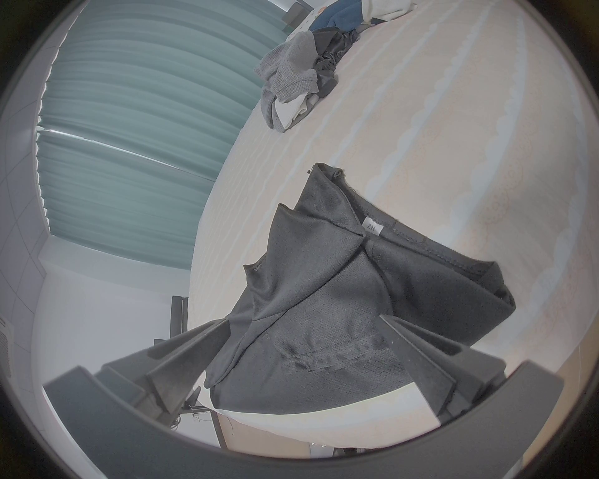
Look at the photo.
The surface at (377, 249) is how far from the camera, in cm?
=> About 11.3 cm.
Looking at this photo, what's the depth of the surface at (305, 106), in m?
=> Roughly 0.255 m.
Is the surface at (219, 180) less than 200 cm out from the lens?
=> Yes
